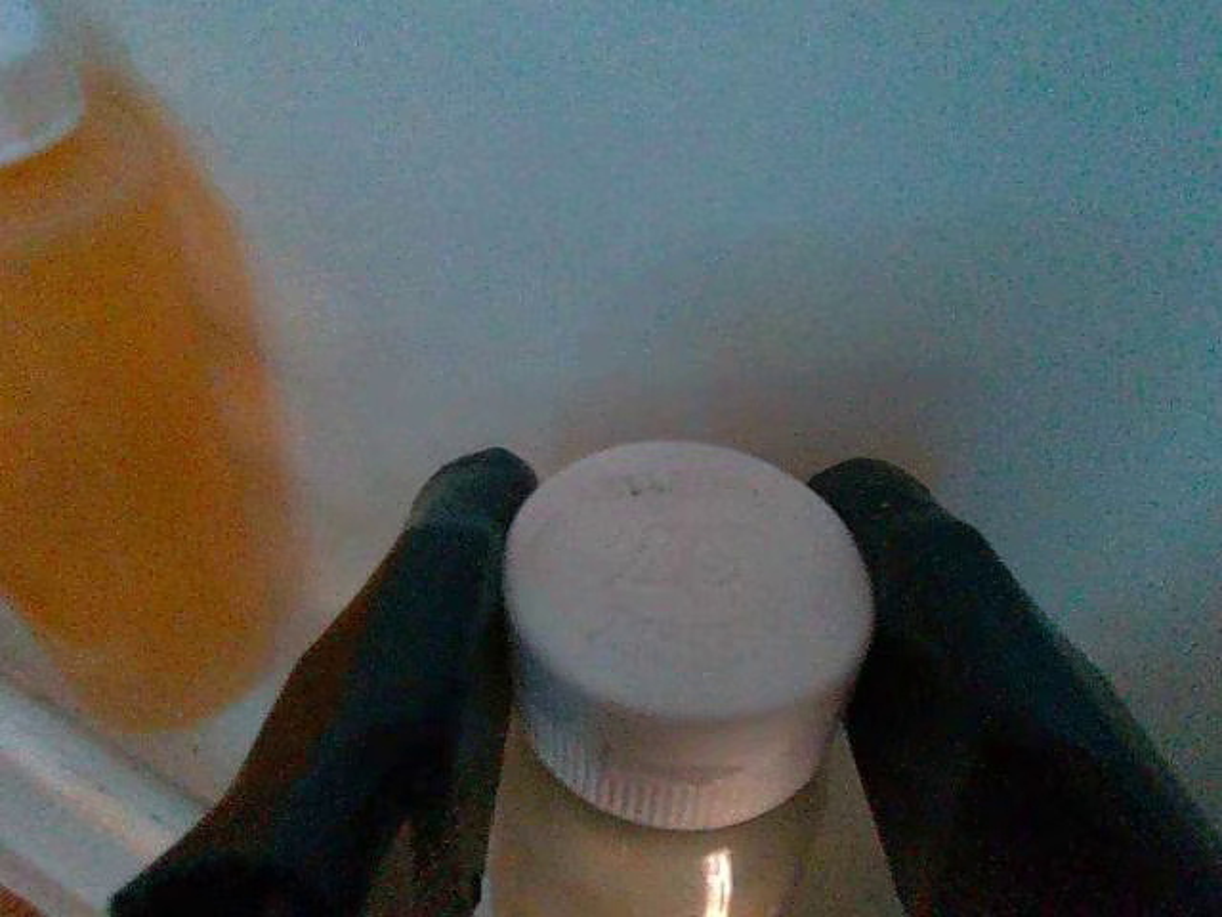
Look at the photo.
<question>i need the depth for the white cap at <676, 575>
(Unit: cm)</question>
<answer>Approximately 7.2 cm.</answer>
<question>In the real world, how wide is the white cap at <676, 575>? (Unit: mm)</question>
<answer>32 mm wide.</answer>
